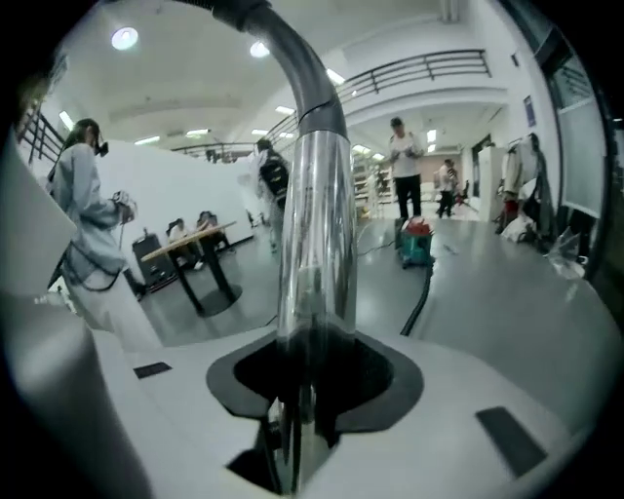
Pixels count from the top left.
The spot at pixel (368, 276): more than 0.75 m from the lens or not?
yes
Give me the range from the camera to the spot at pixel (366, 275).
~1.38 m
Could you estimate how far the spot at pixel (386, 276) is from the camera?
~1.29 m
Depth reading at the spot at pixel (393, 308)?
~0.93 m
